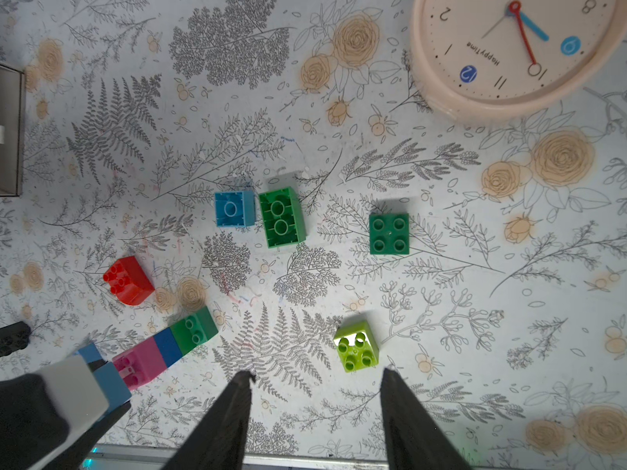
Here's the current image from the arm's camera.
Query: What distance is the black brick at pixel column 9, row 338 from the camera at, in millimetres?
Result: Approximately 363 mm.
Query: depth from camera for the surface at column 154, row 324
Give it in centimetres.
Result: Approximately 32.0 cm.
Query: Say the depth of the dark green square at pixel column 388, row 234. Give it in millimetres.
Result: Approximately 215 mm.
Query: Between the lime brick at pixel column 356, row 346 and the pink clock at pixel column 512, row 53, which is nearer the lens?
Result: The pink clock.
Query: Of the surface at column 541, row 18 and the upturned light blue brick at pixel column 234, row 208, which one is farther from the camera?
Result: The upturned light blue brick at pixel column 234, row 208.
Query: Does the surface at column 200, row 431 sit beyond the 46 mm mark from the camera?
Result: Yes.
